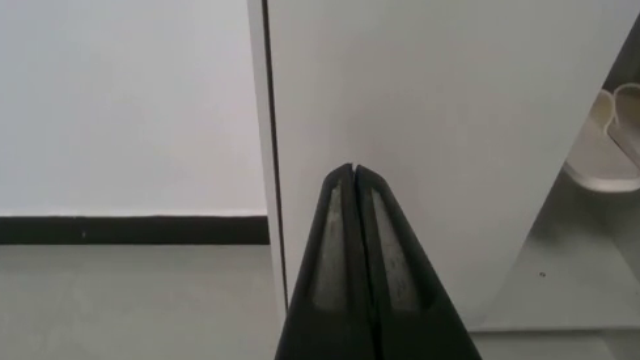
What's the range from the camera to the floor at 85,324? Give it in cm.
66.4 centimeters.

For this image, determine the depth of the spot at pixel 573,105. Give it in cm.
31.3 centimeters.

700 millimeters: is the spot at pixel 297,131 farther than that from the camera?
Nope.

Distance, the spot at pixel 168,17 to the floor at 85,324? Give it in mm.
480 millimeters.

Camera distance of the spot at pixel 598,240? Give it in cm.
63.1 centimeters.

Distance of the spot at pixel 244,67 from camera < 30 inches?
Yep.

